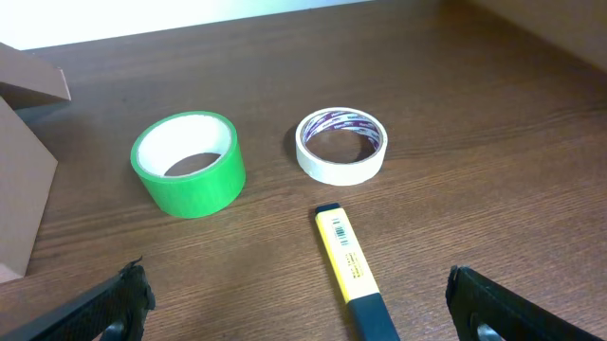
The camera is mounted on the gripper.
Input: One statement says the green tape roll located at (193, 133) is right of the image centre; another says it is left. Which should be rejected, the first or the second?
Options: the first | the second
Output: the first
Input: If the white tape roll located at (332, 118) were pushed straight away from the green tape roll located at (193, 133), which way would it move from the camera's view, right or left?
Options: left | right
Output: right
